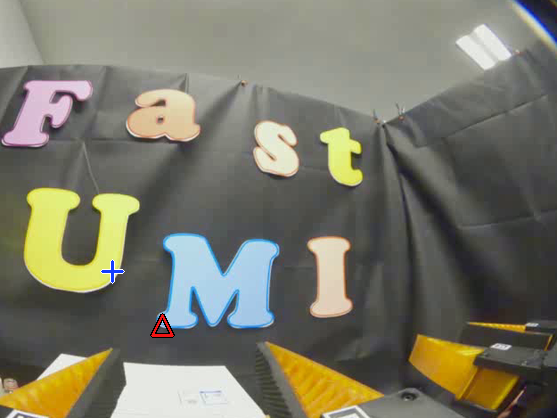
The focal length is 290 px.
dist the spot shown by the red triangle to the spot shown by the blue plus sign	22.7 cm
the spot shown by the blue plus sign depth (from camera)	66.9 cm
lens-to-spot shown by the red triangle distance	69.7 cm
